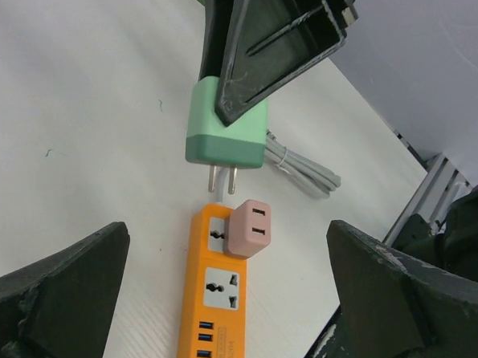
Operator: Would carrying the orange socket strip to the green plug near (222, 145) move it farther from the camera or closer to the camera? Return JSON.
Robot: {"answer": "closer"}
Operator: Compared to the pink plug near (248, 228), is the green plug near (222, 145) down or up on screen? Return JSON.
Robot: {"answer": "up"}
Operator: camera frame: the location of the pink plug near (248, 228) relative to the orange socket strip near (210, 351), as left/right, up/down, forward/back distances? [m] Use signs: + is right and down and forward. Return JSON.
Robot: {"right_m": 0.031, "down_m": -0.098, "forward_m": 0.013}
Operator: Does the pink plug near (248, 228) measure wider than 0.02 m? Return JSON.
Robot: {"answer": true}
